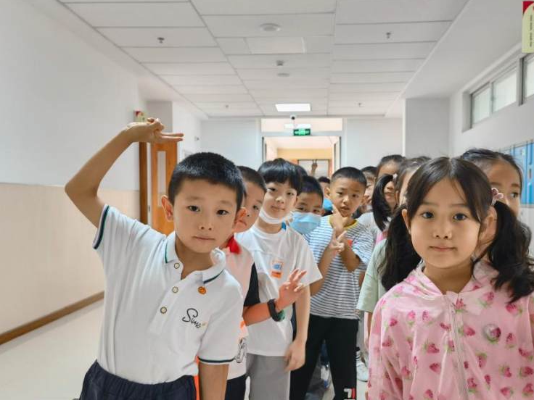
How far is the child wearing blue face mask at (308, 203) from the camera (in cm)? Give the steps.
Endpoints: (317, 180), (300, 234)
Physical size ≈ 27.9 cm
Size in the image = √((317 - 300)² + (234 - 180)²) = 57 px
Focal length ≈ 470 px
Distance = focal length × physical size / size in the image = 470 × 27.9 / 57 = 230.1 cm
